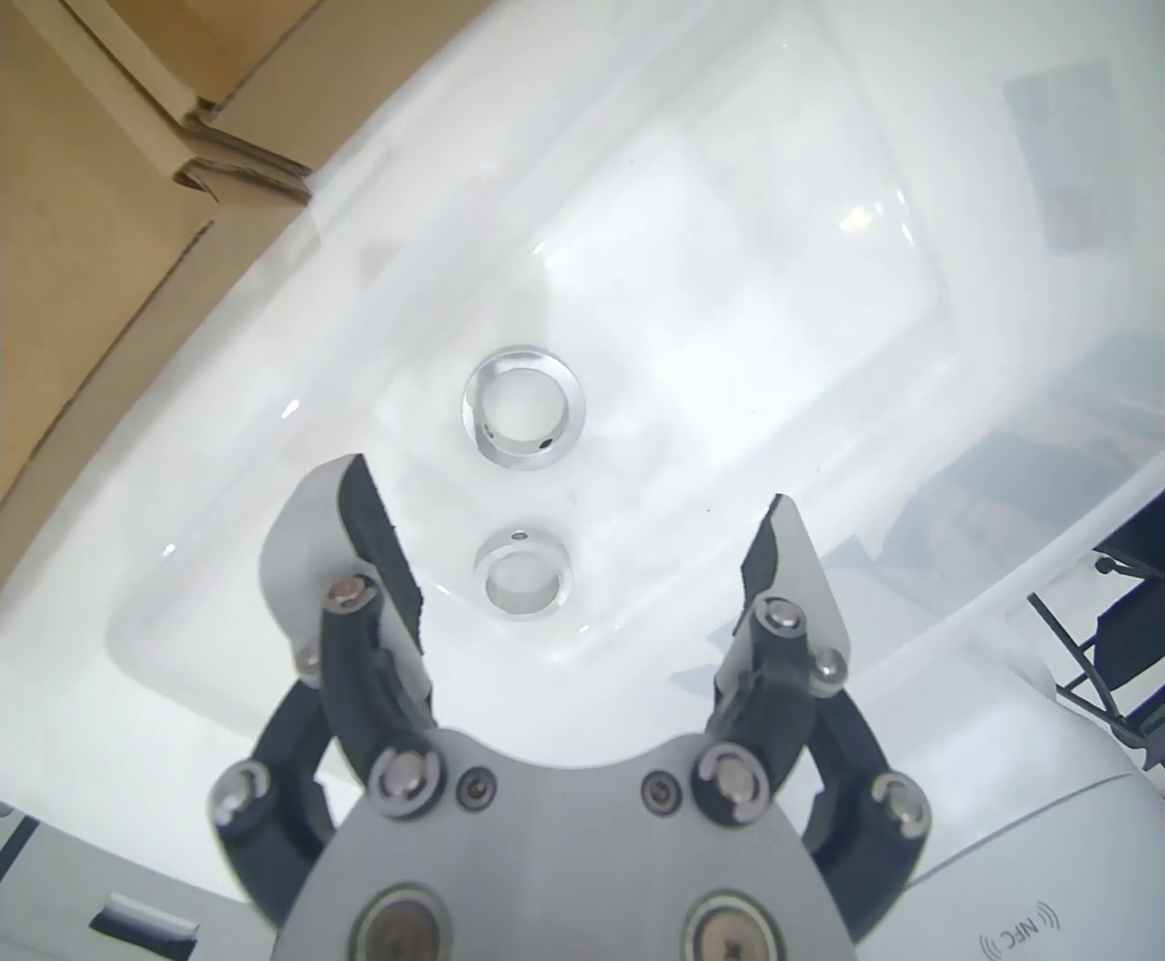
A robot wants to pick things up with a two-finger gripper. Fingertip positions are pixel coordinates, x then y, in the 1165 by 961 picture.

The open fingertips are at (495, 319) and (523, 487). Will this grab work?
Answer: Yes

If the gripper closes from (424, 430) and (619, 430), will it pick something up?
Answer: Yes

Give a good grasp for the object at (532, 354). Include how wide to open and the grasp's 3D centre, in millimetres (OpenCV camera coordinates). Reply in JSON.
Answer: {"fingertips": [[438, 415], [606, 401]], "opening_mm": 72, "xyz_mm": [-19, -34, 187]}

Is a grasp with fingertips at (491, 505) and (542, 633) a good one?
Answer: Yes

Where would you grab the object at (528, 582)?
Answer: [[452, 579], [590, 572]]

